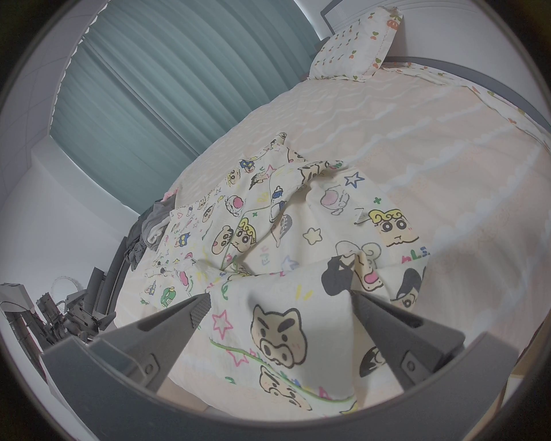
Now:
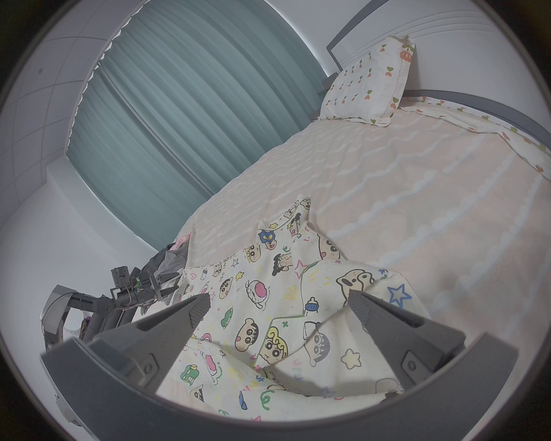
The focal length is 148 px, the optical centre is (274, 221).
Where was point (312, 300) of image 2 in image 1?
[278, 188]
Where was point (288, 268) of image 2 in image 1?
[263, 180]
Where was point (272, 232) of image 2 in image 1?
[252, 162]
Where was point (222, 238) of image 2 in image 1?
[207, 181]
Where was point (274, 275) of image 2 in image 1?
[250, 188]
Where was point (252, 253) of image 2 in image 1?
[233, 177]
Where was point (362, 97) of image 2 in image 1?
[346, 57]
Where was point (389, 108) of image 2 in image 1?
[371, 67]
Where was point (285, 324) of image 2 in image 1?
[255, 214]
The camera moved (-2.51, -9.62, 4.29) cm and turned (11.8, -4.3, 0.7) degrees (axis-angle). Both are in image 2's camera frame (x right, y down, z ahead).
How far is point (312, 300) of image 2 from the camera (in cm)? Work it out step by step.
In image 1: (278, 188)
Lens distortion: too large to triangulate
Depth by eye ≈ 16.0 cm
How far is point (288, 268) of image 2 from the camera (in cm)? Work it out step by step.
In image 1: (263, 180)
Lens distortion: small
Without the rotation = (263, 180) rotated by (-11.8, 4.3, -0.7) degrees = (274, 212)
Shift in y = 212 - 268 = -56 px
Pixels from centre = 212 - 221 = -9 px
Depth = (focal length * move down - pixels from centre * move ahead) / shift = (148 * (-9.62) - (-9) * 4.29) / (-56) = (-1423.76 - (-38.61)) / (-56) = -1385.15 / (-56) = 24.7 cm
